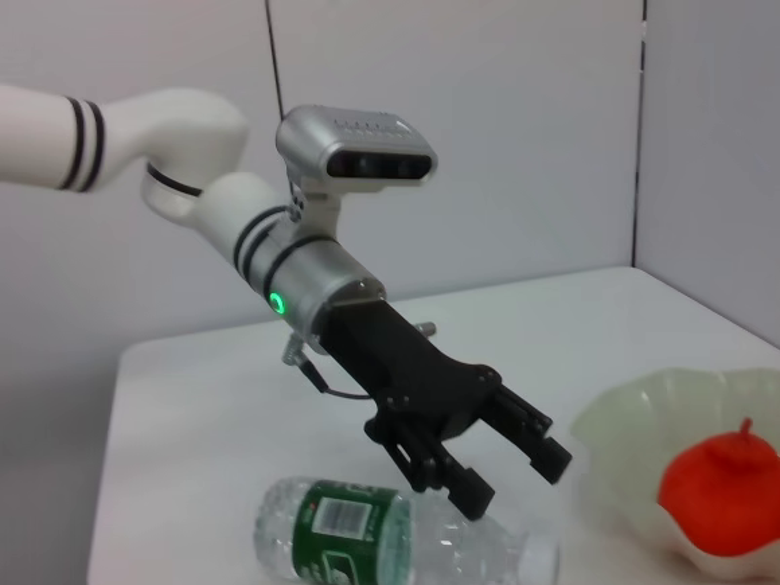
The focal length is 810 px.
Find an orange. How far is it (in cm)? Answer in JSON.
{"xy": [733, 490], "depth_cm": 47.5}
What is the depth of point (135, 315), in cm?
87.1
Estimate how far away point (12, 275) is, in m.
0.821
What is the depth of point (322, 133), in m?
0.451
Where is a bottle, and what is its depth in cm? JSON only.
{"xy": [390, 543], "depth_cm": 46.1}
